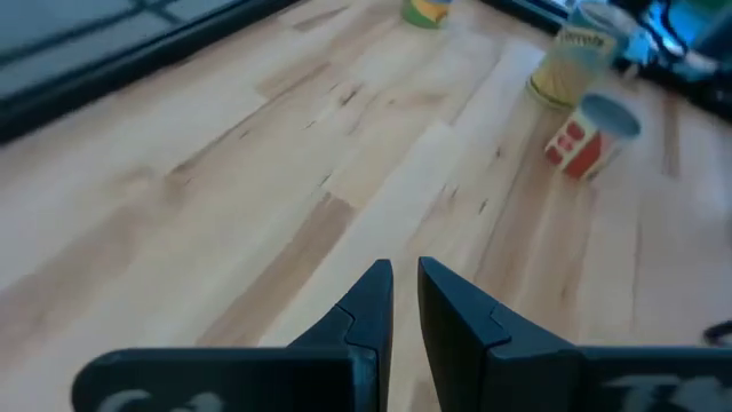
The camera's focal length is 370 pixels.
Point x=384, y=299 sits 7.7 cm from the camera.
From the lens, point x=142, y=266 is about 22.6 cm away.
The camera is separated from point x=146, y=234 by 23.9 cm.
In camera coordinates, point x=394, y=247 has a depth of 27.4 cm.
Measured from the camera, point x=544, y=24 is 55.6 cm away.
